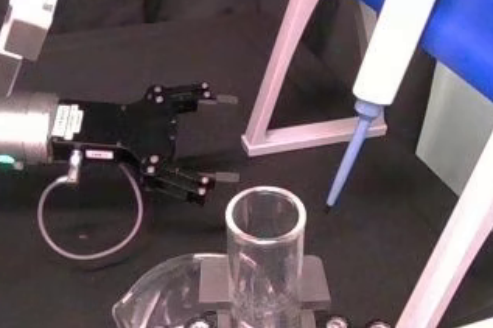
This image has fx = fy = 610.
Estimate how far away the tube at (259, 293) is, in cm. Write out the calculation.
True size ≈ 1.6 cm
Opposite edges: (230, 293), (299, 293)
Size in pixels = 299 - 230 = 69 px
Distance = focal length × true size / size in pixels = 610 × 1.6 / 69 = 14.1 cm
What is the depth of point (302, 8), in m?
0.58
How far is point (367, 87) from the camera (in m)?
0.43
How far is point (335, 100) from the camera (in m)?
0.76
